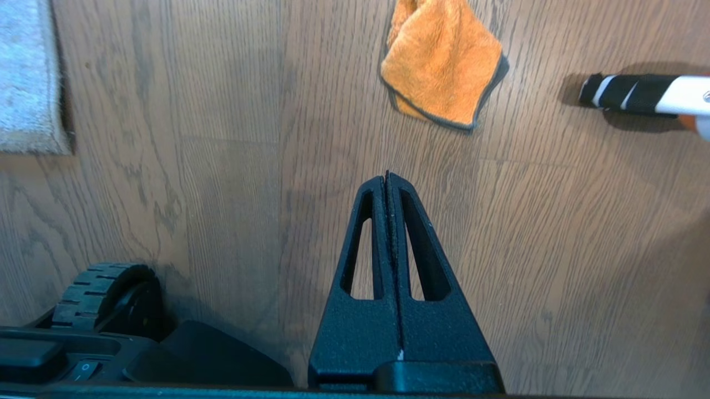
**Question:** In this picture, how far from the camera is the spot at pixel (64, 256)? No need to be exact. Tell me briefly.
**Answer:** It's 52 centimetres away.

**Question:** What's the camera's distance to the spot at pixel (597, 145)? No need to be exact. Tell me briefly.
**Answer:** Somewhere near 45 centimetres.

**Question:** Range to the spot at pixel (594, 169)? No need to be exact. Tell me briefly.
**Answer:** I'd say 46 centimetres.

**Question:** What distance is the spot at pixel (568, 162) from the camera at? No need to be exact. Tell me briefly.
**Answer:** It's 45 centimetres away.

**Question:** What distance is there between the spot at pixel (568, 162) and the spot at pixel (310, 242)? No need to be exact. Tell me briefly.
**Answer:** Straight line: 36 centimetres.

